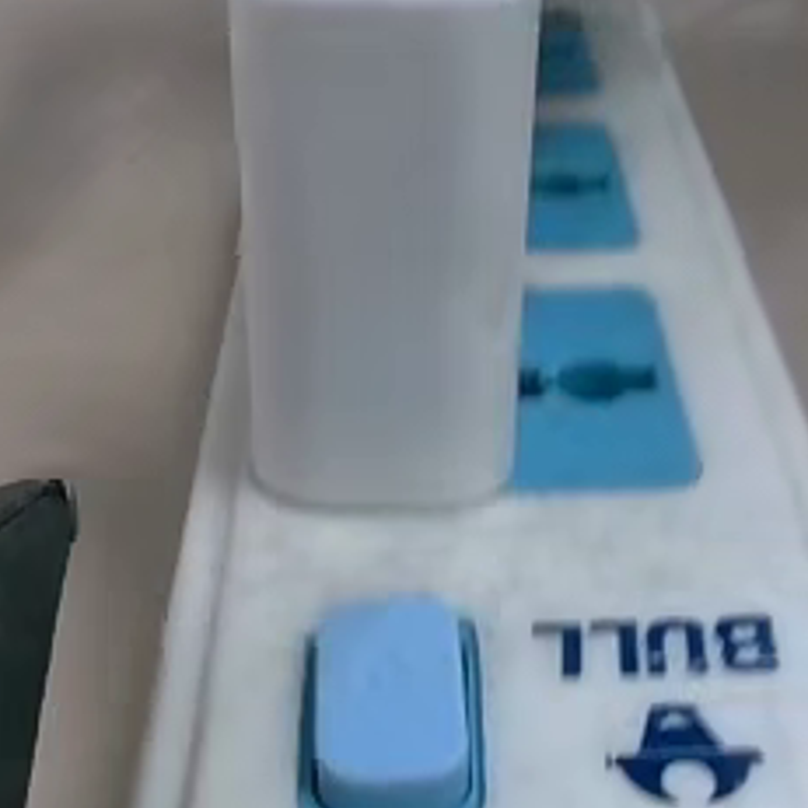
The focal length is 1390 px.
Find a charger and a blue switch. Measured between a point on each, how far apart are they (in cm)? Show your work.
Charger: at (383, 176), depth ≈ 11.0 cm
Blue switch: at (393, 715), depth ≈ 10.6 cm
Difference across the image ≈ 4.2 cm
Depth difference = 11.0 - 10.6 = 0.4 cm
Total distance = √(difference across the image² + depth difference²) = √(4.2² + 0.4²) = 4.2 cm
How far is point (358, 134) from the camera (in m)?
0.11
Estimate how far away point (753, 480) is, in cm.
13.2
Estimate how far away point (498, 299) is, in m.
0.12
